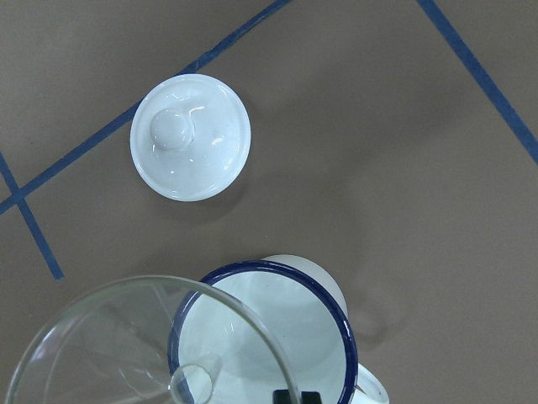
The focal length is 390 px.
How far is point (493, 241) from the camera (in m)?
0.28
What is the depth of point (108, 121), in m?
0.35
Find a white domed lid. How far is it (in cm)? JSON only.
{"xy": [191, 125], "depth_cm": 29.9}
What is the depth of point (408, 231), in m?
0.30
